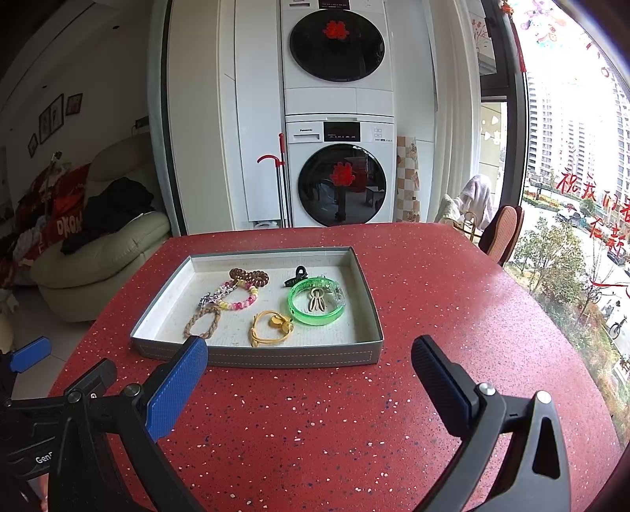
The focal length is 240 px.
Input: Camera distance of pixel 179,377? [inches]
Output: 3.1 in
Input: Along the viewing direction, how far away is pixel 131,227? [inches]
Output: 34.1 in
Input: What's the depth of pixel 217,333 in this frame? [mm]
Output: 280 mm
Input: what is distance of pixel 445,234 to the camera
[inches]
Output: 20.2 in
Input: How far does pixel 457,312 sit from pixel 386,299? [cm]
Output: 10.7 cm
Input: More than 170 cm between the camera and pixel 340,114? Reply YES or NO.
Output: NO
